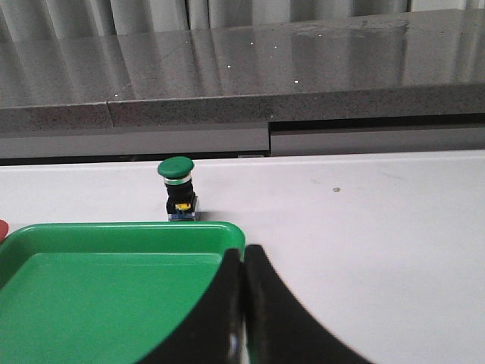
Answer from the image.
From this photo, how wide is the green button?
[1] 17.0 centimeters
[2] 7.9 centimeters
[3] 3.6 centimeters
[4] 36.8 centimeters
3
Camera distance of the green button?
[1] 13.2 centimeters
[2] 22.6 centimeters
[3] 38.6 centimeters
3
